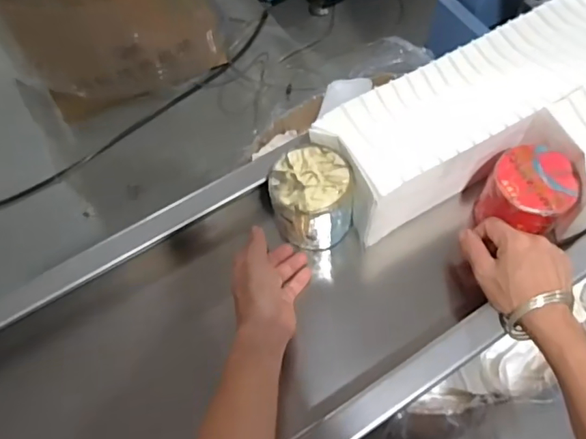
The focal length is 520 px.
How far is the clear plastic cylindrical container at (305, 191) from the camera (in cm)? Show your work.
Edge pixels: (310, 143), (310, 252)
Physical size: about 12.0 cm
Size in the image = 252 - 143 = 109 px
Distance from the camera = focal length * physical size / size in the image = 520 * 12.0 / 109 = 57.2 cm
